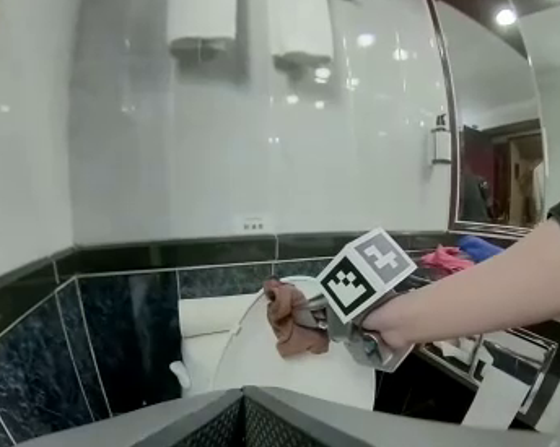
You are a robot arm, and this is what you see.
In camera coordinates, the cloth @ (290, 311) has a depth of three hundred eighty-one millimetres.
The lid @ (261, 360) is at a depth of three hundred seventy-four millimetres.
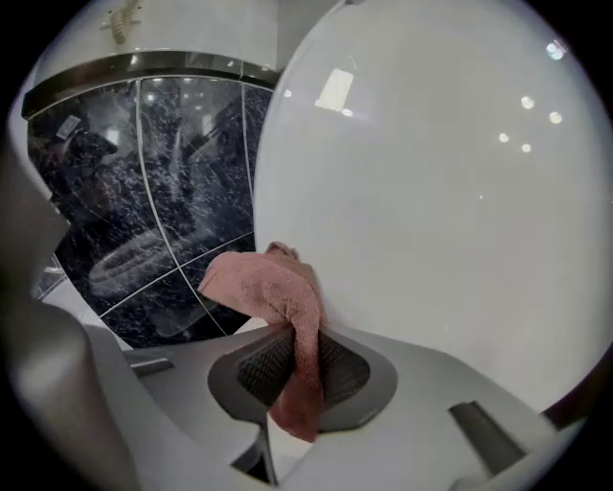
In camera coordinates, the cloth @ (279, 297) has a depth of ninety-eight millimetres.
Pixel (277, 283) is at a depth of one hundred millimetres.
